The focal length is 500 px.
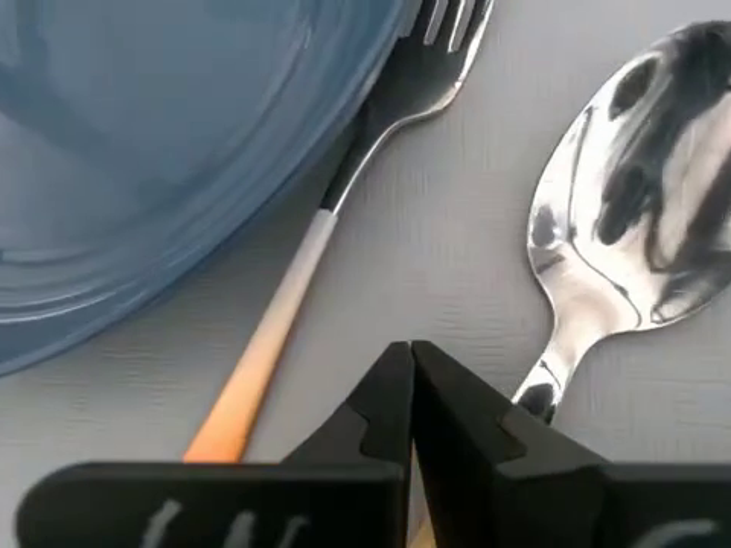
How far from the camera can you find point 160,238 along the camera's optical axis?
130 mm

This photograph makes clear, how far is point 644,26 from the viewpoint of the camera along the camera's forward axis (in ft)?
0.380

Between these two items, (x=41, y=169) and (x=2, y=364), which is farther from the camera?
(x=41, y=169)

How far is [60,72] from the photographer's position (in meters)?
0.148

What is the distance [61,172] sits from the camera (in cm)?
14.2

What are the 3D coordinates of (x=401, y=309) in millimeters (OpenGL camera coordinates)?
(8, -8, -113)

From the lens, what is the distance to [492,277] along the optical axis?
0.111m

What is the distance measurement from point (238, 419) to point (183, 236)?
0.050 metres

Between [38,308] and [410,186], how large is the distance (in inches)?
4.02

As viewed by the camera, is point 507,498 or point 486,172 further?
point 486,172

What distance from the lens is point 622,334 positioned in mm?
105

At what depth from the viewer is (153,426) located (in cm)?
11.8

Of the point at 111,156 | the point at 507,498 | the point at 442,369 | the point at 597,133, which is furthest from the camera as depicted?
the point at 111,156

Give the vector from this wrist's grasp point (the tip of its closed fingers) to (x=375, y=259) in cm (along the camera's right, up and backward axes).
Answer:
(-0.7, 2.3, -0.8)

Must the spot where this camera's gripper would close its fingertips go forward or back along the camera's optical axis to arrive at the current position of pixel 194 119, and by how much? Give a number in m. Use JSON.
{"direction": "forward", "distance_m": 0.027}

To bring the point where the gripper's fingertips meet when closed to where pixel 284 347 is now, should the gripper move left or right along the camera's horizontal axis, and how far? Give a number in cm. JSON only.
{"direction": "left", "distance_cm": 2.8}

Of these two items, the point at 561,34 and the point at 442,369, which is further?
the point at 561,34

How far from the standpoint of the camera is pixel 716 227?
10.2 centimetres

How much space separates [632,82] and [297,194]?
80 millimetres

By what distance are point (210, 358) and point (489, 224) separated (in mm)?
73

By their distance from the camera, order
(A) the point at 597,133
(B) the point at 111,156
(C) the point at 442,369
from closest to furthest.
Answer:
(C) the point at 442,369, (A) the point at 597,133, (B) the point at 111,156

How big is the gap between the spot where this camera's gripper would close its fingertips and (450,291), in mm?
19

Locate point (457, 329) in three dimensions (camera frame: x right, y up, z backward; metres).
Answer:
(0.020, -0.012, -0.110)

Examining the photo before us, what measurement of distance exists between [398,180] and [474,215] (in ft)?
0.067

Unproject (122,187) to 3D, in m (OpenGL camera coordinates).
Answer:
(-0.067, 0.024, -0.137)

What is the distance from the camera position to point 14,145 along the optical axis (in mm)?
146
